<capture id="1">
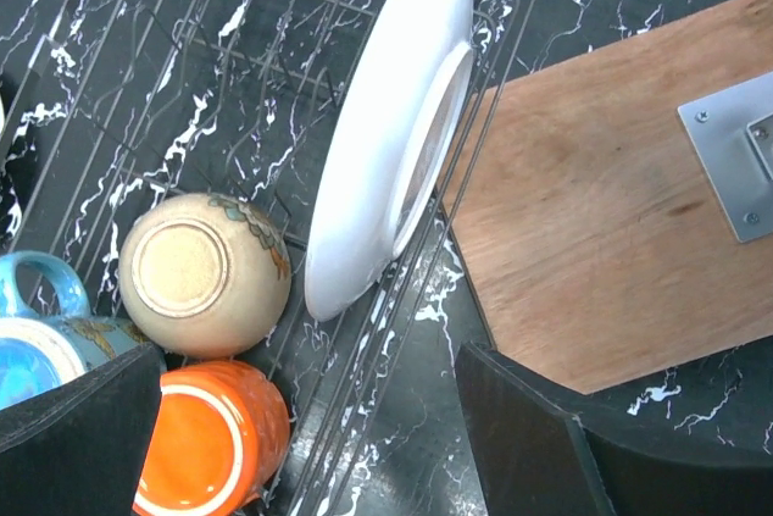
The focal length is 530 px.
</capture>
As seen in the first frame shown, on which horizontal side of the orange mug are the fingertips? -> Right
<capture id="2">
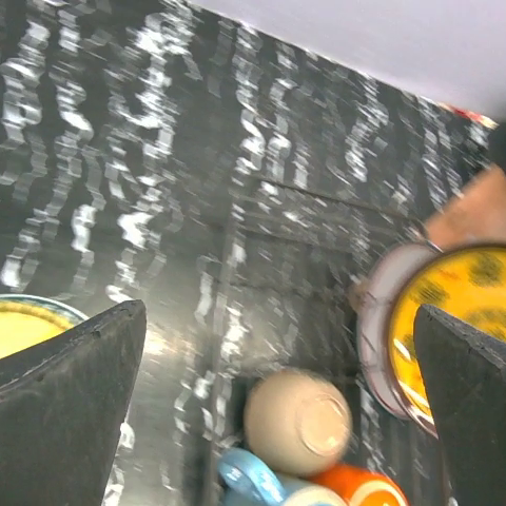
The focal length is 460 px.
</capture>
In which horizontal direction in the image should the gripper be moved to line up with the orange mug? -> Right
